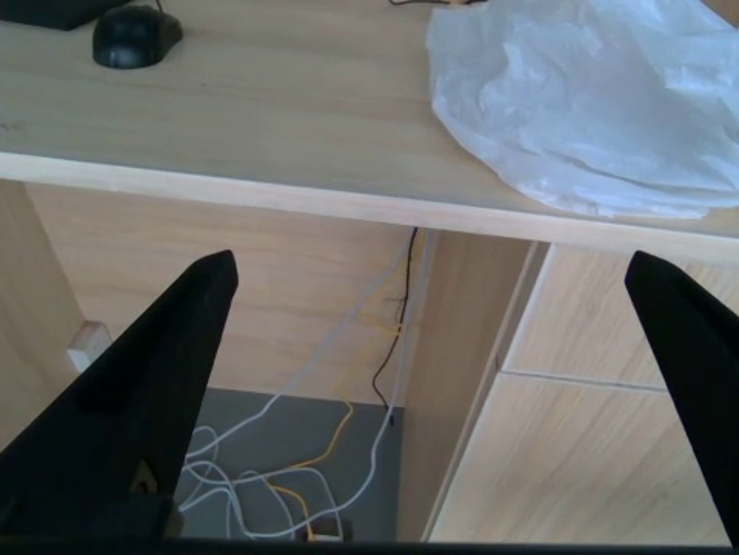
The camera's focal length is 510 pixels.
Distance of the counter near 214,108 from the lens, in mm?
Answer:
The depth is 384 mm.
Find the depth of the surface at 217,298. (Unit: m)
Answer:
About 0.118 m from the camera.
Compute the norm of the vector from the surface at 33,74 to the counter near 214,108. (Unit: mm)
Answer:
Roughly 158 mm in a straight line.
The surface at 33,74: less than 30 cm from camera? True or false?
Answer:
false
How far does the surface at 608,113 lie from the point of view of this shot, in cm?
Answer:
About 30.0 cm.
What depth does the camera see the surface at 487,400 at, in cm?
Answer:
I'd estimate 45.7 cm.
